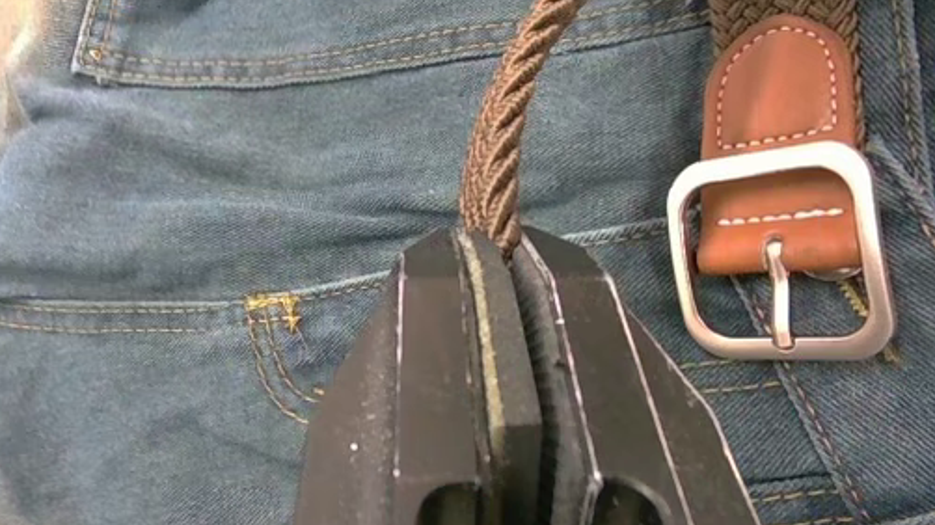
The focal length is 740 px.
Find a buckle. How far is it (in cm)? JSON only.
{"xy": [835, 157], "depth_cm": 13.7}
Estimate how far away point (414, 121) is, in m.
0.21
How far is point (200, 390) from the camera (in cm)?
22.2
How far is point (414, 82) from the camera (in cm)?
21.5
